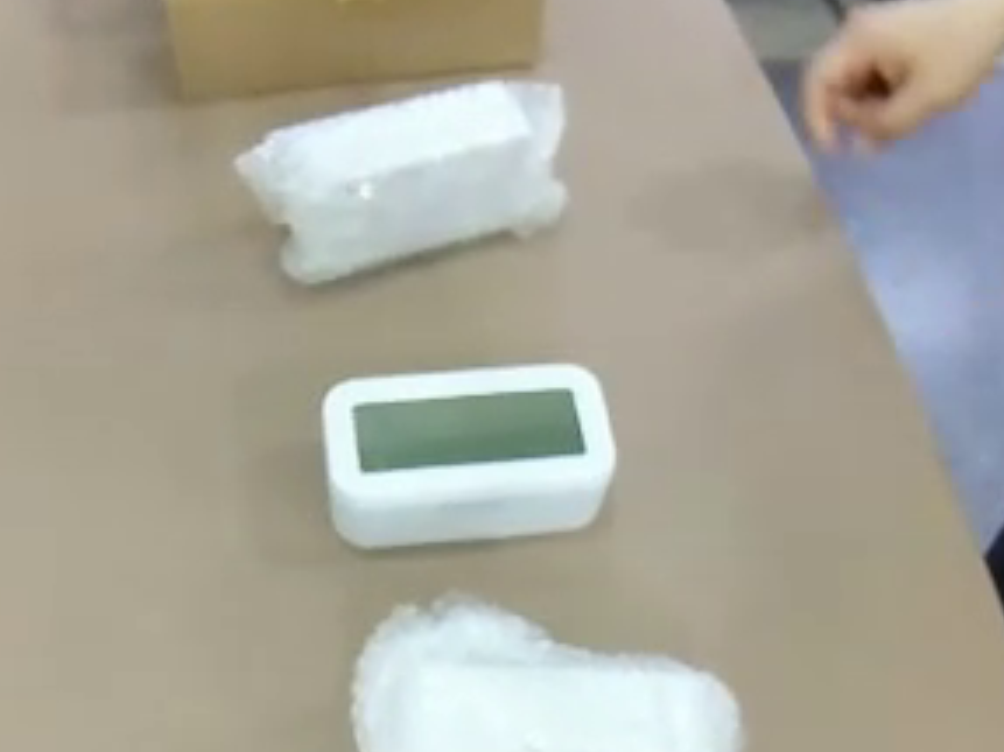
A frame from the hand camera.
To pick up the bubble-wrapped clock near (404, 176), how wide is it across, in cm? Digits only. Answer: 8
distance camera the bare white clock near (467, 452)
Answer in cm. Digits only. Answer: 60
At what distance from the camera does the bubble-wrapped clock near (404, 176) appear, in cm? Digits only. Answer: 65
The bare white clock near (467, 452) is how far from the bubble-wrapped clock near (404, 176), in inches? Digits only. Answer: 6
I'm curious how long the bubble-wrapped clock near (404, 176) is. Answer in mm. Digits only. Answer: 162
